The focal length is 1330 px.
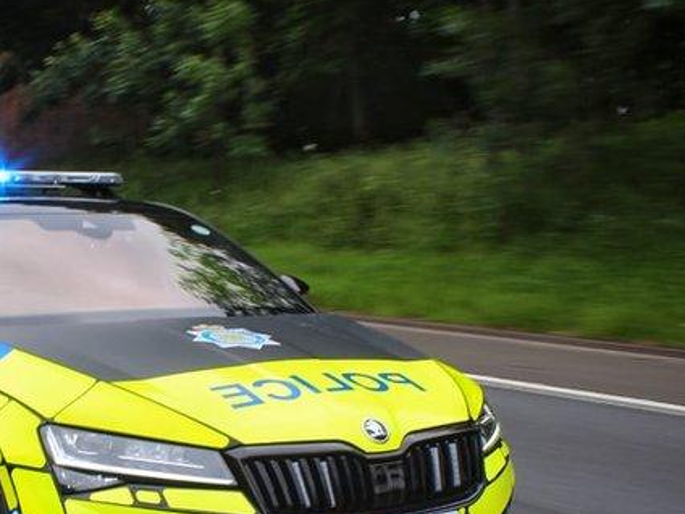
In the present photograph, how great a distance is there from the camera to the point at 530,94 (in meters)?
17.9

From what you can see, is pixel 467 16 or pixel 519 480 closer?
pixel 519 480

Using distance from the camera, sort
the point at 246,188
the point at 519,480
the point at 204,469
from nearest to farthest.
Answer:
the point at 204,469 → the point at 519,480 → the point at 246,188

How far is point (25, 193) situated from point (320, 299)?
1093 centimetres

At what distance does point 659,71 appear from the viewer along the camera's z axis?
1683 centimetres

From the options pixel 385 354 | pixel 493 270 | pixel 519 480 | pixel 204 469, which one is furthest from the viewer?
pixel 493 270

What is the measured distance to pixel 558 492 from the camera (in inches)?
256

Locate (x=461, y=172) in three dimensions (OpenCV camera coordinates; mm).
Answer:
(1657, -1189, 19188)

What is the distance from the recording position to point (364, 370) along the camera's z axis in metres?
4.28

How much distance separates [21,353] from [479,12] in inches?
565

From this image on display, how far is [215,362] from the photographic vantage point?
13.6 feet

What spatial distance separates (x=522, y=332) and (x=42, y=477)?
10.4 meters

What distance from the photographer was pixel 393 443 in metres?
3.86

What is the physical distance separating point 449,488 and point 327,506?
0.47 metres

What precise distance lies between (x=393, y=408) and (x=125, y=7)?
28.1 metres

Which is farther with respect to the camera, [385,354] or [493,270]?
[493,270]

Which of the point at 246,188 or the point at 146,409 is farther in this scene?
the point at 246,188

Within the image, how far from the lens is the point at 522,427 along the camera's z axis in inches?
323

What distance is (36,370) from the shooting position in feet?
13.1

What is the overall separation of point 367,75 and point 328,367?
75.2ft

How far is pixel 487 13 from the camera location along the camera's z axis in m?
17.7

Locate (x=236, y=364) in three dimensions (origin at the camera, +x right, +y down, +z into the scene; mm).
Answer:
(-332, 337, 4156)

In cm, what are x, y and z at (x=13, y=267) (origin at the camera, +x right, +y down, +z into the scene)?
(-122, 4, 487)
